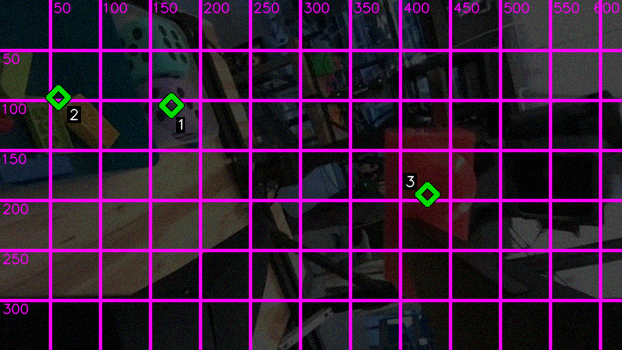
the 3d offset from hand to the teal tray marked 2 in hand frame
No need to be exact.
32 cm to the left, 2 cm up, 29 cm forward.
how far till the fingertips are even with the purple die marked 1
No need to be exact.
Approximately 36 cm.
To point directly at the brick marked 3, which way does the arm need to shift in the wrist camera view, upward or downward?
Up.
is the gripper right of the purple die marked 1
Yes.
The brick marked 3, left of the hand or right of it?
Right.
